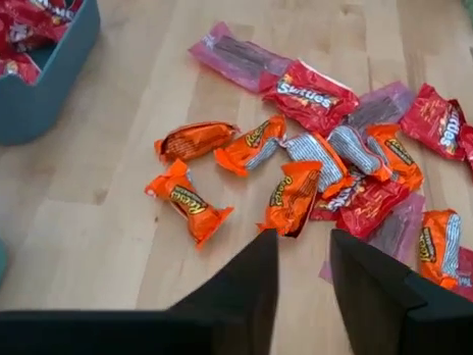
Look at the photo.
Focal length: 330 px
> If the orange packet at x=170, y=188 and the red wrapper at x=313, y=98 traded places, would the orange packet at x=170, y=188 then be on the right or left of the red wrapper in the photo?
right
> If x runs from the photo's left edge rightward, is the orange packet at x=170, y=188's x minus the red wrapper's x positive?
no
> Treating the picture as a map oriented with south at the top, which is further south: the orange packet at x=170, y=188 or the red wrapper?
the red wrapper
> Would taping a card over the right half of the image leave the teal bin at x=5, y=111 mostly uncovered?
yes
